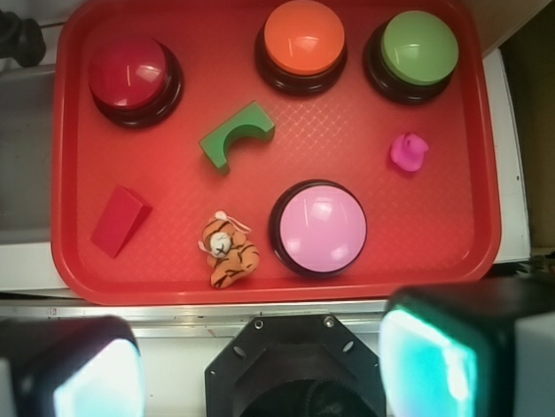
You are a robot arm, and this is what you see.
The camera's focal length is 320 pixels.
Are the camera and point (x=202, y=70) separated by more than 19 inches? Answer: No.
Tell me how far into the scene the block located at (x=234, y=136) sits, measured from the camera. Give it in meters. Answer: Approximately 0.283 meters.
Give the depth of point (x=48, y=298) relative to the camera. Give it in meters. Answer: Approximately 0.281 meters.
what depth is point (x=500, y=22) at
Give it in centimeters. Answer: Approximately 28.9 centimeters.
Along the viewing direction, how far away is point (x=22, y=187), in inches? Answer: Approximately 11.3 inches.
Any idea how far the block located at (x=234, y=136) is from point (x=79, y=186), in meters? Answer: Approximately 0.151 meters.
